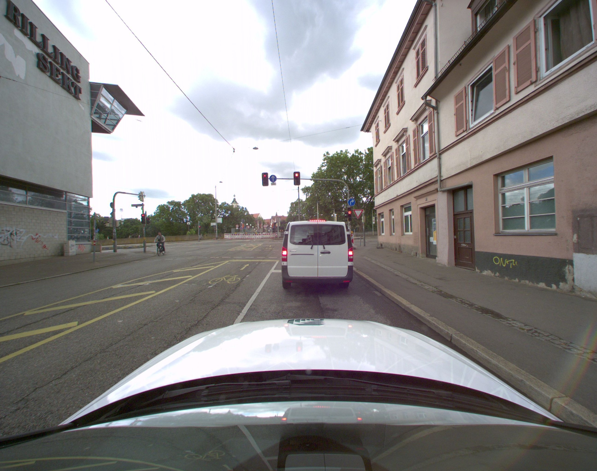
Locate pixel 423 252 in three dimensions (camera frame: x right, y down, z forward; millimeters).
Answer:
(6092, 934, 11288)

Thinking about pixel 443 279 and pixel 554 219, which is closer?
pixel 554 219

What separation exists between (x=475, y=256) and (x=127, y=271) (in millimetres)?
13800

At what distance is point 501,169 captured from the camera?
654 cm

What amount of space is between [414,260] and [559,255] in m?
5.60

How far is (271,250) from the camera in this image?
1763 centimetres

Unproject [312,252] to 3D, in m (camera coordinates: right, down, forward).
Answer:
(0.24, 0.46, 5.56)

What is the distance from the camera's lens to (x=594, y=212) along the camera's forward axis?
4.49 metres

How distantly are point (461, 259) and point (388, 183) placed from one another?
345 inches

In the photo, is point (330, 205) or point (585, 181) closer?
point (585, 181)

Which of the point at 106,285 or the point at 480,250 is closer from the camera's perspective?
the point at 106,285

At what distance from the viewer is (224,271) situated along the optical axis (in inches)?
353

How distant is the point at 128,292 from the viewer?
600cm

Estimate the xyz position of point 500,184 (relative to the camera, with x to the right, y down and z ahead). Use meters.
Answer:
(6.01, -1.51, 6.81)

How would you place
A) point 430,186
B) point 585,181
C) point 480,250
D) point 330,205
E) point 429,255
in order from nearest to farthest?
point 585,181 → point 480,250 → point 430,186 → point 429,255 → point 330,205

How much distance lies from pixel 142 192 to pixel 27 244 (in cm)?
1488

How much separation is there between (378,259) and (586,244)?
7367mm

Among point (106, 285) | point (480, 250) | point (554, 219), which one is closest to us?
point (554, 219)

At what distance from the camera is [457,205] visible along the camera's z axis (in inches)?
349

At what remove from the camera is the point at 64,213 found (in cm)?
1672

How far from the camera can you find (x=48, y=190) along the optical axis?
15578 millimetres

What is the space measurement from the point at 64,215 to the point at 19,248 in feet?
13.7

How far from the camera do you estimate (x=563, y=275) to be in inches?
199
